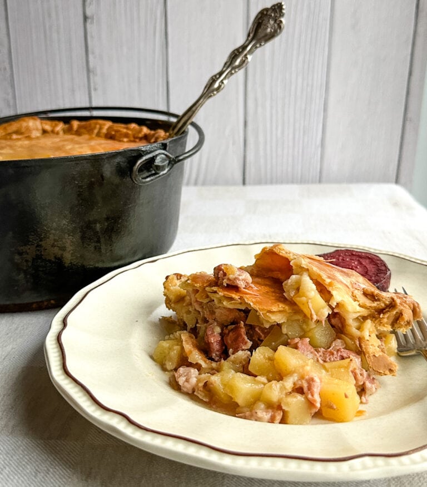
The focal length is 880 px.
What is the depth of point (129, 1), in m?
0.915
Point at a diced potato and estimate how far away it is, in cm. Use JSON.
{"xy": [311, 299], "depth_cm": 48.0}
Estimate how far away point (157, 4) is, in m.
0.916
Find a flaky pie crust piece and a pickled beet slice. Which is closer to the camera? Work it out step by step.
Flaky pie crust piece: at (299, 300), depth ≈ 48.2 cm
Pickled beet slice: at (362, 265), depth ≈ 58.6 cm
Comparison: 48.2 < 58.6
Answer: flaky pie crust piece
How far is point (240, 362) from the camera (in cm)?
49.1
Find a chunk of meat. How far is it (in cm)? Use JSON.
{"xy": [262, 415], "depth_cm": 44.7}
